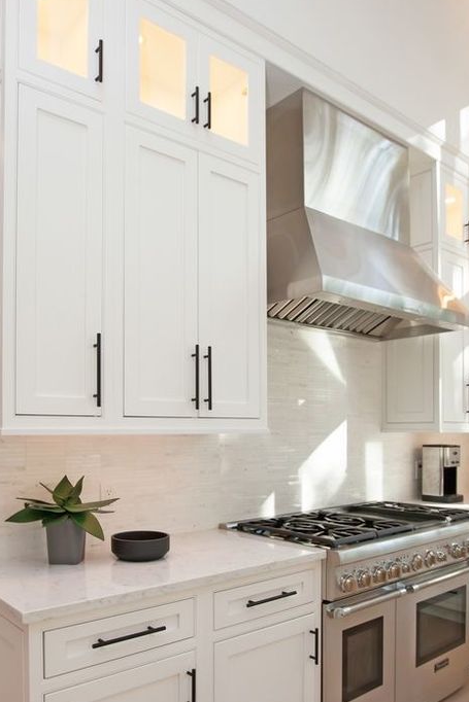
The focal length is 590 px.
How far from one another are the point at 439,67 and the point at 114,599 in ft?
11.6

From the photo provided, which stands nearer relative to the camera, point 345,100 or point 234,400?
point 234,400

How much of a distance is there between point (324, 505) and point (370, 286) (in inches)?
51.2

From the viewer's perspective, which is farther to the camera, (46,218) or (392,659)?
(392,659)

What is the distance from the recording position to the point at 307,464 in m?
3.19

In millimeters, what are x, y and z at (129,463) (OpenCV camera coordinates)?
(-451, 488, 2474)

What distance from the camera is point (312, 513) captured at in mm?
3070

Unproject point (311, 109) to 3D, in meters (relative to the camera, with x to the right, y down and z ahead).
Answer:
(0.37, -1.14, 2.95)

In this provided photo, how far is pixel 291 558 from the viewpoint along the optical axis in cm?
213

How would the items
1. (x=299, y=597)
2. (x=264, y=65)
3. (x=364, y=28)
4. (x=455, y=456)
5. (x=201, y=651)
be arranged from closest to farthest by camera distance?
(x=201, y=651) < (x=299, y=597) < (x=264, y=65) < (x=364, y=28) < (x=455, y=456)

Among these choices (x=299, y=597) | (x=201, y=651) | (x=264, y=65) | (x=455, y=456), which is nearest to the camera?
(x=201, y=651)

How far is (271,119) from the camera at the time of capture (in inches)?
122

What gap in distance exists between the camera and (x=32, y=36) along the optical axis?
1934 mm

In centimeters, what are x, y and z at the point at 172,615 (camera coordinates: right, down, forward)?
(-20, 84, 178)

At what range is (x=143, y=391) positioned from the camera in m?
2.06

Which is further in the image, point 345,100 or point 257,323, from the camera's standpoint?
point 345,100

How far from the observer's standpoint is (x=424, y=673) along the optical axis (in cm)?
268

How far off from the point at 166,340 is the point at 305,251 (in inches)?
32.0

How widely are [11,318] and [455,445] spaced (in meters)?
3.18

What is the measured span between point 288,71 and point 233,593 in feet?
7.36

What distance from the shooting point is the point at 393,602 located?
2519mm

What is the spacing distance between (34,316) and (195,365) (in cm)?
64

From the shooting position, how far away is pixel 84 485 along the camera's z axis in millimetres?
2323
